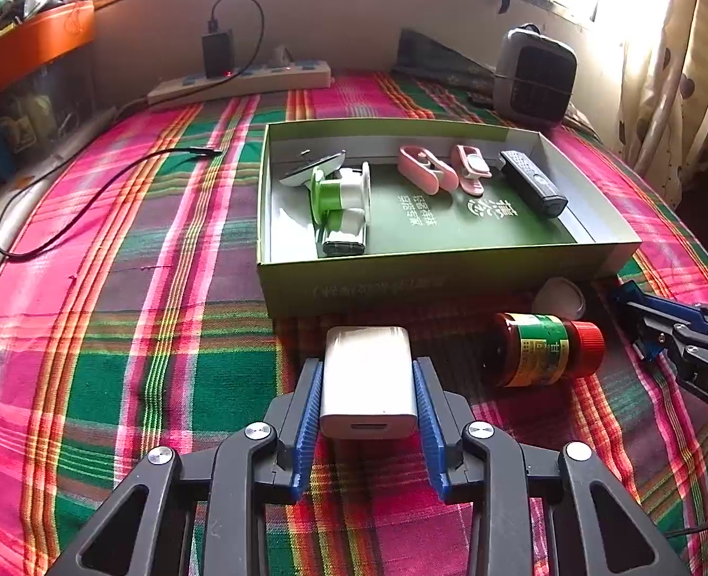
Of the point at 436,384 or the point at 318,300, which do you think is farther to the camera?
the point at 318,300

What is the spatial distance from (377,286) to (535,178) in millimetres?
166

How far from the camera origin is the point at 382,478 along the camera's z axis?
109mm

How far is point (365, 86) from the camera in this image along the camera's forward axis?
0.399m

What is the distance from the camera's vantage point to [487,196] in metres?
0.227

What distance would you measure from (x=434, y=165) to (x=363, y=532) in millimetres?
224

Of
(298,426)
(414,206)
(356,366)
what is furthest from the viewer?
(414,206)

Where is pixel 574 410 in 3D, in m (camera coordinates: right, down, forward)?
(0.106, 0.060, 0.126)

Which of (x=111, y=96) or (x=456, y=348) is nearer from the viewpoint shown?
(x=456, y=348)

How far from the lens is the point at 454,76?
0.437m

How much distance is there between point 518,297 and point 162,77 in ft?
1.925

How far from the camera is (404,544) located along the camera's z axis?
0.092 m

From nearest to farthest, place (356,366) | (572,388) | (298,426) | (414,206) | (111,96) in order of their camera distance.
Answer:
(298,426), (356,366), (572,388), (414,206), (111,96)

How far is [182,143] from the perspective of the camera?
270 millimetres

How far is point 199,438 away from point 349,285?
91 mm

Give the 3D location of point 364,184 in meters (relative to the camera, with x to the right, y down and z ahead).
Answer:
(0.005, -0.056, 0.172)

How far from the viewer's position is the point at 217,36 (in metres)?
0.311

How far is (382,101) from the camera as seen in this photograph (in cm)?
36.0

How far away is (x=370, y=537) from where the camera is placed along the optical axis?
0.094 m

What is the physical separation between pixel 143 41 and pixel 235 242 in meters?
0.485

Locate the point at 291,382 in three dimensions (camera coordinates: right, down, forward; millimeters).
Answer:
(-26, 39, 133)

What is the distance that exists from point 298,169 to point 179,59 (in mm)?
428

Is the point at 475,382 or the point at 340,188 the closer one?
the point at 475,382
